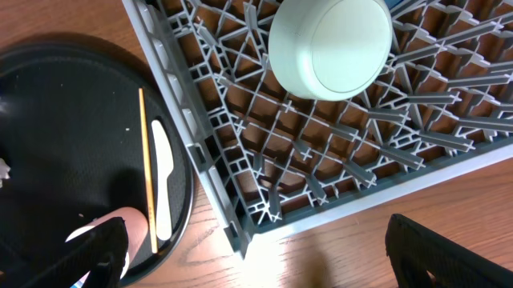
If this photo were mirrored left to right, would the part of the round tray seen at column 72, row 146 end up on the left half?
A. no
B. yes
-> A.
If you ran np.fliplr on the photo, which side would the round tray seen at column 72, row 146 appear on, right or left?
A. right
B. left
-> A.
